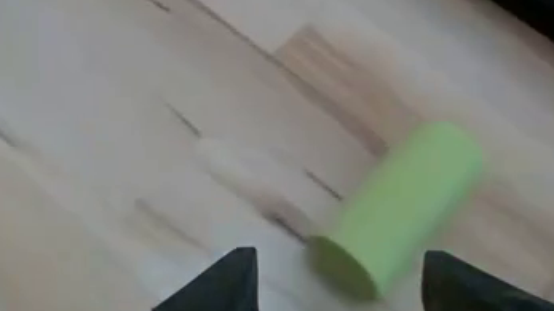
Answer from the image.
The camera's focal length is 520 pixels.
Ignoring sideways offset, the light green cylinder is ahead of the fingertips along the gripper's axis by 0.065 m.
The horizontal offset in the image from the tool tip to the light green cylinder is 0.026 m right.
